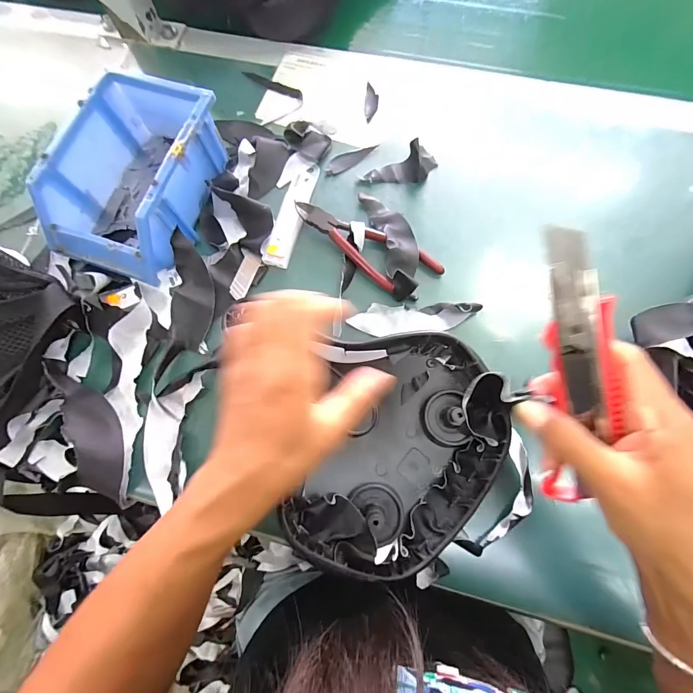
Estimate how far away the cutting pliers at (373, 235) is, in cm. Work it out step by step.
Edges: (295, 205), (416, 286)
Actual size across the line of sight ≈ 14.5 cm
Size in the image = sqrt((416 - 295)^2 + (286 - 205)^2) = 146 px
Focal length ≈ 350 px
Depth = focal length * actual size / size in the image = 350 * 14.5 / 146 = 34.8 cm
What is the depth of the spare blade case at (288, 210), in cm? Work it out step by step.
Edges: (303, 167), (269, 266)
Actual size across the line of sight ≈ 10.9 cm
Size in the image = sqrt((303 - 269)^2 + (266 - 167)^2) = 105 px
Depth = focal length * actual size / size in the image = 350 * 10.9 / 105 = 36.3 cm
